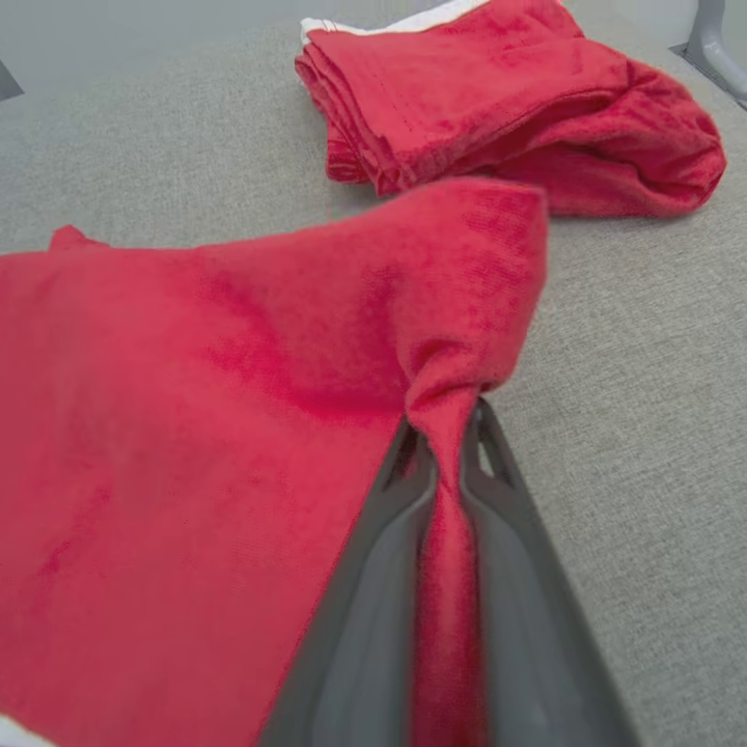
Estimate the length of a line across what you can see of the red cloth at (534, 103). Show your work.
Real size ≈ 17.1 cm
Opposite edges: (304, 83), (711, 120)
Apparent size = √((711 - 304)² + (120 - 83)²) = 409 px
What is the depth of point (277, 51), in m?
0.315
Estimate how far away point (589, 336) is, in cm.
19.1
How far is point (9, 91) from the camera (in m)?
0.570
